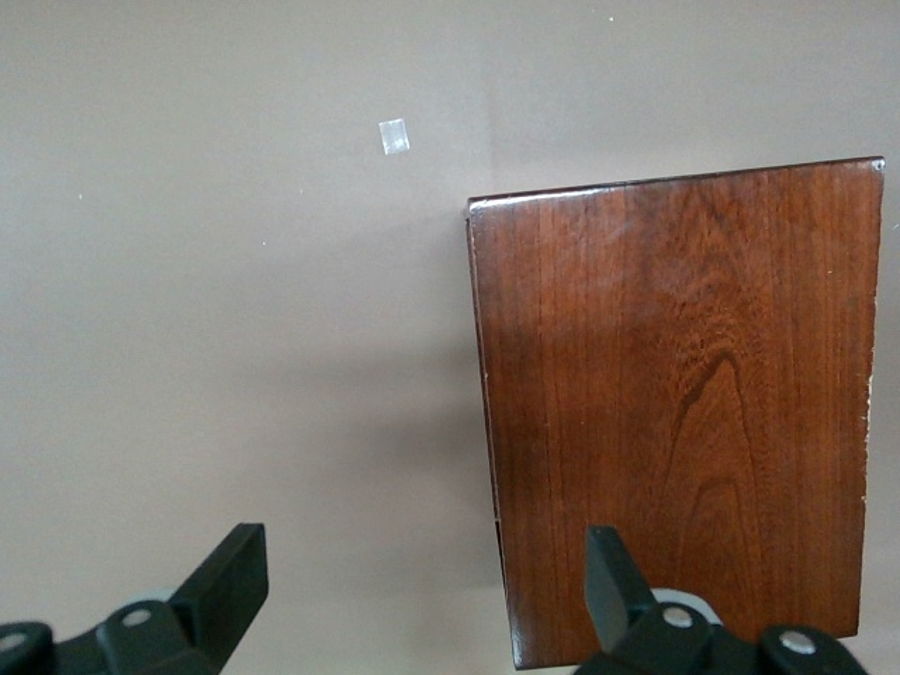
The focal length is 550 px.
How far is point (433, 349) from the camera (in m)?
0.567
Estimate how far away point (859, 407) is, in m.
0.362
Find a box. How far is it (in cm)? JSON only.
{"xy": [674, 407], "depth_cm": 36.2}
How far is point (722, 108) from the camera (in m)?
0.520
